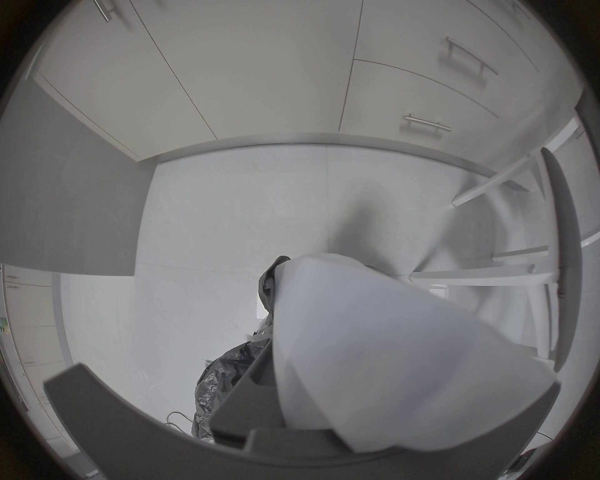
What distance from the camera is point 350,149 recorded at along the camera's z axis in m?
0.531

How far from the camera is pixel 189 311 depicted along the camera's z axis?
17.91 inches

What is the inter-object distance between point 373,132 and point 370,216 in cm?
25.9

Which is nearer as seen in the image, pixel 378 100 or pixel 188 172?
pixel 378 100

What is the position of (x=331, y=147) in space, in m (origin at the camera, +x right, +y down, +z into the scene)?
(0.116, -0.335, 0.535)

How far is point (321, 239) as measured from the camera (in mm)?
482

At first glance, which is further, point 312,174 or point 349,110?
point 312,174

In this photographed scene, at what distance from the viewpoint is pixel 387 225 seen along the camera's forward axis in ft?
1.574

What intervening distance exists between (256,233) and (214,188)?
24.3 centimetres

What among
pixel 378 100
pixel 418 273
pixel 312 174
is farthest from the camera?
pixel 312 174

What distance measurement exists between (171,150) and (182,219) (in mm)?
264

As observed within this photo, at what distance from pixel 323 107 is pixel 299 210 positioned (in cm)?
29.8

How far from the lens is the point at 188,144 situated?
0.433m

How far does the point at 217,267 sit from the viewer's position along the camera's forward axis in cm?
47.8

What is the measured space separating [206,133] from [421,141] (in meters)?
0.674

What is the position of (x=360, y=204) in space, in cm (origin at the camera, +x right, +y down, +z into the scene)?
(19.4, -11.4, 49.5)

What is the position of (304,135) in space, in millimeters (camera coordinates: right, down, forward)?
(16, -353, 488)

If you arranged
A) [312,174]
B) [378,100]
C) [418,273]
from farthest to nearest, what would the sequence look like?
[312,174]
[418,273]
[378,100]

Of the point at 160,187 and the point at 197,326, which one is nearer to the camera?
the point at 197,326

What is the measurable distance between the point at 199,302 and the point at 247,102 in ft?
1.962

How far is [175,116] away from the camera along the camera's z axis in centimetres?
30.7

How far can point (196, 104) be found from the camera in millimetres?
289

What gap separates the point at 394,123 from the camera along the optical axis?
0.350m
